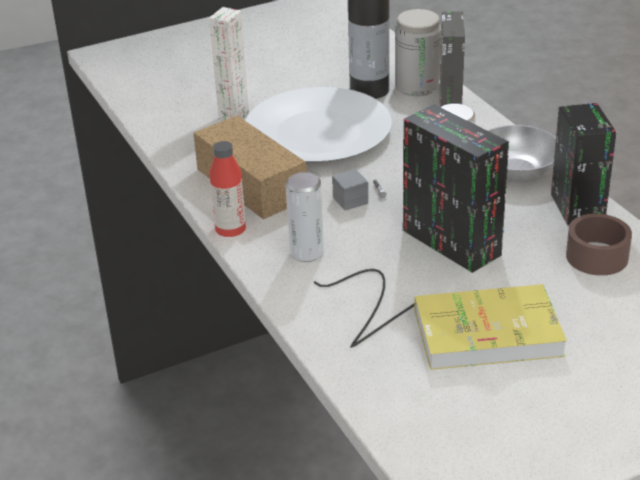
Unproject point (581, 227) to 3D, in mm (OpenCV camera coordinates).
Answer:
(399, -19, 1837)

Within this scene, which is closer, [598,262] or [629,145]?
[598,262]

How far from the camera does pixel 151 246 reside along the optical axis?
2816 millimetres

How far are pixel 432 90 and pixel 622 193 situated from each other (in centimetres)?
152.1

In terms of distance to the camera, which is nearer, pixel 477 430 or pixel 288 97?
pixel 477 430

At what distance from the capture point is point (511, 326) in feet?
5.45

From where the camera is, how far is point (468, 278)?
1799mm

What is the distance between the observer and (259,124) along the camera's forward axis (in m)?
2.16

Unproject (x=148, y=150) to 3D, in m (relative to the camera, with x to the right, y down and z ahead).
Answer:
(-0.304, -0.158, 2.132)

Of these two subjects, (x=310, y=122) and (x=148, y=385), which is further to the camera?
(x=148, y=385)

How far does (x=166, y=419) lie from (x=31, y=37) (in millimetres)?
2170

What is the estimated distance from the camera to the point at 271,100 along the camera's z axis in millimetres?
2221

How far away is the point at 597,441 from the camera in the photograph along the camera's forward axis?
1.52m

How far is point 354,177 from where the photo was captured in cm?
195.5

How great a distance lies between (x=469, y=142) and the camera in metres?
1.72

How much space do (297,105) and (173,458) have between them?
3.210 ft

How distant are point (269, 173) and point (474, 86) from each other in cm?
237.7

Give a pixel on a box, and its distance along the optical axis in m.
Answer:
(454, 186), 1.756 m
